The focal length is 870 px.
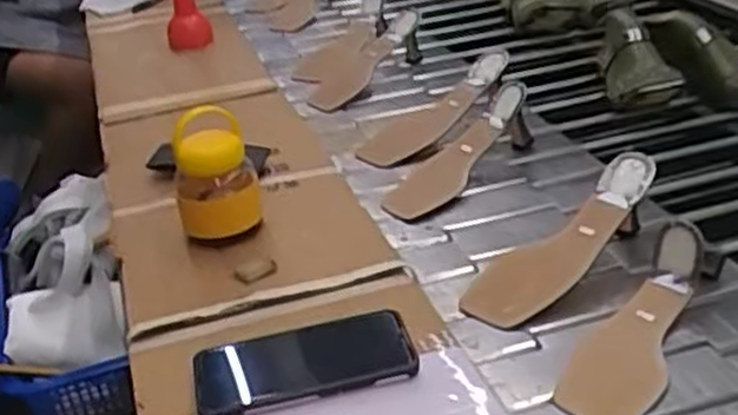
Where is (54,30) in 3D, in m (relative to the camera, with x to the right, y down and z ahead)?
(-0.735, -0.415, 2.022)

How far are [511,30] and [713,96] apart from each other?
0.41 m

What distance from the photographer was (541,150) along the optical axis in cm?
104.9

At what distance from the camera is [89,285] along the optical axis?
3.303 ft

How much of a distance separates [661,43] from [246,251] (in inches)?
24.81

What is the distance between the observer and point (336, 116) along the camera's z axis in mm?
1203

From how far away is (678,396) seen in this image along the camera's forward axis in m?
0.67

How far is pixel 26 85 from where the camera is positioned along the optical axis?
2.13 meters

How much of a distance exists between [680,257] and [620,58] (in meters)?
0.46

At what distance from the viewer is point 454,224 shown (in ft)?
3.00

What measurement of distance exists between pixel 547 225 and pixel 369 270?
22.2 centimetres

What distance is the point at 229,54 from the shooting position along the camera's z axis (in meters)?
1.30

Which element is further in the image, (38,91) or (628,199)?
(38,91)

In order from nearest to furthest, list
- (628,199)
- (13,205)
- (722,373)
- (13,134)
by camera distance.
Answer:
(722,373) → (628,199) → (13,205) → (13,134)

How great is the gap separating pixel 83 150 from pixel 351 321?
1.56 m

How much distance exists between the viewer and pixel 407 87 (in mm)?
1289

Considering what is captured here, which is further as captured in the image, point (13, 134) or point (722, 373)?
point (13, 134)

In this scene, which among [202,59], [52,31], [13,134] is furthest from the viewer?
[13,134]

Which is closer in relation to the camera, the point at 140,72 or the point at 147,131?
the point at 147,131

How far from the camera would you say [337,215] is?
871 millimetres

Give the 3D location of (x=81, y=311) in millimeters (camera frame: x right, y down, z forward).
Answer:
(-329, 120, 990)

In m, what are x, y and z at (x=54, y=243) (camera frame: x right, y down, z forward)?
(-0.372, 0.043, 1.022)

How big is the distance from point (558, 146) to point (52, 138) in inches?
58.95
